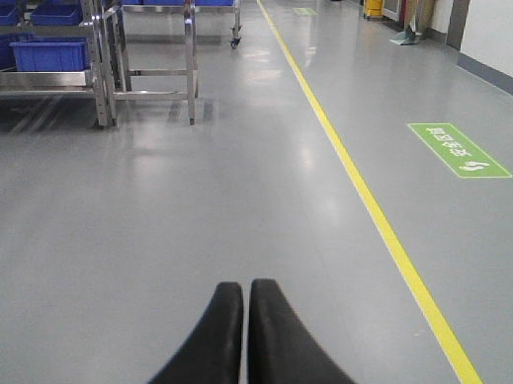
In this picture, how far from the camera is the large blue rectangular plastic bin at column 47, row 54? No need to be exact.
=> 256 centimeters, roughly.
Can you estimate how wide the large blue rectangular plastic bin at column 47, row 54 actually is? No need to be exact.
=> Close to 18 centimeters.
